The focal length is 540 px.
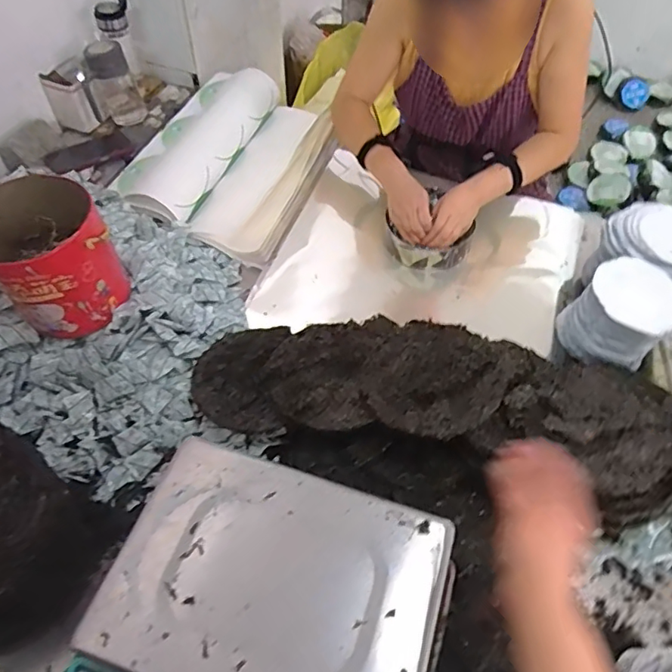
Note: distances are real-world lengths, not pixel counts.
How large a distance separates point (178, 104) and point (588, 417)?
1056 mm

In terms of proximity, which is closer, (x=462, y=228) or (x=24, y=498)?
(x=24, y=498)

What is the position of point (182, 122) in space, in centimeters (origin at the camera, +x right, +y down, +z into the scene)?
(-32.2, -44.9, 113.6)

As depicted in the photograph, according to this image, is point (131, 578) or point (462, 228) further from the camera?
point (462, 228)

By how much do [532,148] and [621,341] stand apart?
16.63 inches

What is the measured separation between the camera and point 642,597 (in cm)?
69.2

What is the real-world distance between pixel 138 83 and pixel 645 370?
3.803 feet

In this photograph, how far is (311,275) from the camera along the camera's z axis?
3.187 feet

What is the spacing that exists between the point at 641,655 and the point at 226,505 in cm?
49.3

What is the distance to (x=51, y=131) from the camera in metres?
1.126

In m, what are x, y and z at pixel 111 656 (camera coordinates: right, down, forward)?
(-0.207, 0.296, 0.514)

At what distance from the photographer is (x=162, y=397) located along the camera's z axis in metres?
0.798

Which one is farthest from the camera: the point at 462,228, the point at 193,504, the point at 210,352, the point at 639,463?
the point at 462,228

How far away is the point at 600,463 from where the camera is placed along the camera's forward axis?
26.48 inches

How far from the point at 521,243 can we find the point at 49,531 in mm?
995

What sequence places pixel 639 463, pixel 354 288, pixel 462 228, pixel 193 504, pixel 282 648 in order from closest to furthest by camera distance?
pixel 282 648
pixel 193 504
pixel 639 463
pixel 462 228
pixel 354 288

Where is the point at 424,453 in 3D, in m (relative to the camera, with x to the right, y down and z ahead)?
(0.120, 0.158, 0.732)

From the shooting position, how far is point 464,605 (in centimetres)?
65.1

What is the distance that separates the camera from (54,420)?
0.783 m

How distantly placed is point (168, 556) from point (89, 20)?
105.7 centimetres

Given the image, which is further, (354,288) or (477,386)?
(354,288)

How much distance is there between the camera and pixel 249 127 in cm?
115.9

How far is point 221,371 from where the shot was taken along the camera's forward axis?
796mm
